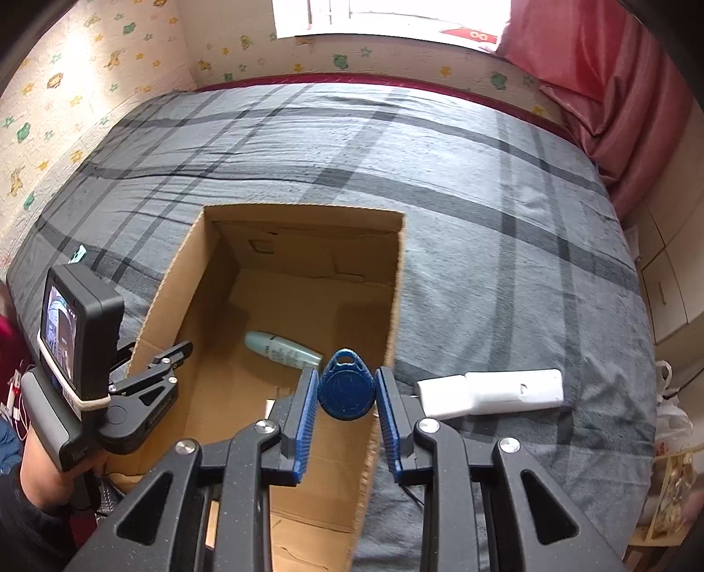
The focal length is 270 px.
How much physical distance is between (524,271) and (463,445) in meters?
0.361

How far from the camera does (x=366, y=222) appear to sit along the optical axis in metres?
0.239

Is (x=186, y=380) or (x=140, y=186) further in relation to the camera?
(x=140, y=186)

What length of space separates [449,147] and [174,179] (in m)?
0.633

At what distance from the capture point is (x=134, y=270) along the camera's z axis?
37.1 cm

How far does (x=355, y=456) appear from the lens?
0.783ft

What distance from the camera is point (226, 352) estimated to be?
0.296 m

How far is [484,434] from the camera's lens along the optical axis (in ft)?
0.780

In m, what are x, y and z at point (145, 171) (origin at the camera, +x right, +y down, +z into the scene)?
(-0.578, -0.384, 0.547)

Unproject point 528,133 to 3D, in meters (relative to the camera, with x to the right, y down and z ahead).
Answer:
(0.522, -0.497, 0.530)

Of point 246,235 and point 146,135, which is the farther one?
point 146,135

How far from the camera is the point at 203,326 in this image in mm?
289

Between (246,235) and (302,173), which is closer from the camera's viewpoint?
(246,235)

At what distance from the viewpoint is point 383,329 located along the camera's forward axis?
29.9 centimetres

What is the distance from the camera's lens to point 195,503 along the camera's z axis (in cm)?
4.8

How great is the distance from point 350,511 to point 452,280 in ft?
0.963

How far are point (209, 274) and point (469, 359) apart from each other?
31.2 cm

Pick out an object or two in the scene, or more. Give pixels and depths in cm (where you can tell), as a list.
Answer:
- grey plaid blanket [483,220]: 38.0 cm
- white remote [514,390]: 24.3 cm
- blue key fob [346,390]: 11.5 cm
- teal bottle [281,350]: 26.7 cm
- open cardboard box [393,284]
- white charger [441,396]: 24.5 cm
